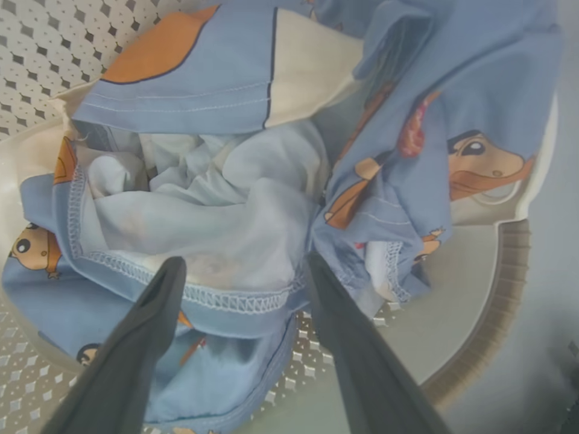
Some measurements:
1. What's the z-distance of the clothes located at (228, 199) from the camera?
The scene depth at the clothes located at (228, 199) is 14.2 cm.
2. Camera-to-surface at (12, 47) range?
The distance from the camera to the surface at (12, 47) is 10.5 cm.
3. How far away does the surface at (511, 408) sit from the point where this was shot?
Seen from the camera, the surface at (511, 408) lies at a depth of 34.9 cm.
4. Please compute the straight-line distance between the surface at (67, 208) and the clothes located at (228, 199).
The distance separating the surface at (67, 208) and the clothes located at (228, 199) is roughly 8.9 cm.
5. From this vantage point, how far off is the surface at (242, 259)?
The surface at (242, 259) has a depth from the camera of 12.7 cm.
